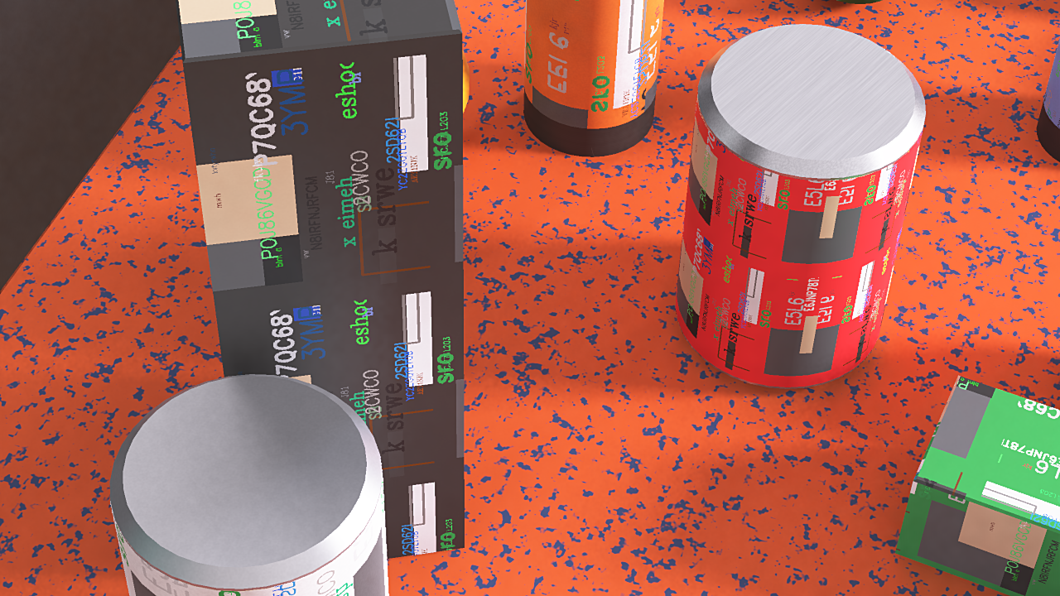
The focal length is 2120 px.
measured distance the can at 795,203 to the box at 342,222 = 0.168 metres
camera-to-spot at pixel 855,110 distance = 0.678 metres
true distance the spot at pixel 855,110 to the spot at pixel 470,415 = 0.169 metres
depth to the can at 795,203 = 0.671 metres
